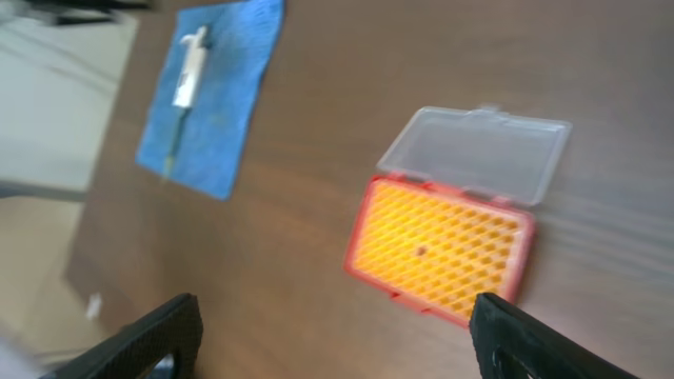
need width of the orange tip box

0.123 meters.

